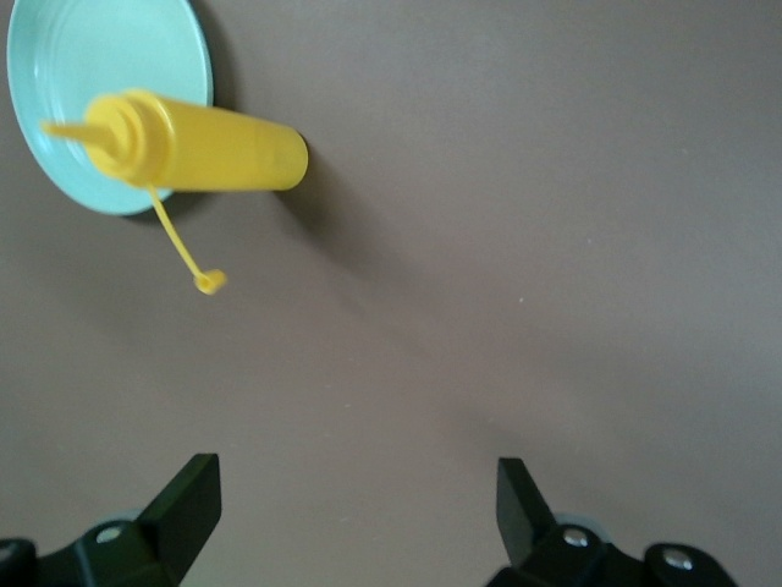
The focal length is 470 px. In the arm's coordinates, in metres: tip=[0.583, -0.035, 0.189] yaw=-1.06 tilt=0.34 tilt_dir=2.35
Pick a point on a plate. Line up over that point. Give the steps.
Plate: at (75, 49)
Where the gripper would land: (461, 326)
Gap right in the picture ~ -0.322 m
Gap up in the picture ~ 0.214 m
Picture right, in the arm's axes = (cos(yaw), sin(yaw)) = (cos(-1.06), sin(-1.06)) = (0.489, -0.872)
Picture up, in the arm's axes = (-sin(yaw), cos(yaw)) = (0.872, 0.489)
Move = gap right * picture right + gap up * picture up = -0.322 * (0.489, -0.872) + 0.214 * (0.872, 0.489) = (0.029, 0.385) m
Target = tip + move = (0.583, -0.035) + (0.029, 0.385) = (0.612, 0.350) m
Length of the move = sqrt(0.029**2 + 0.385**2) = 0.386 m
Already lined up (within 0.02 m)? 0.386 >= 0.02, so no
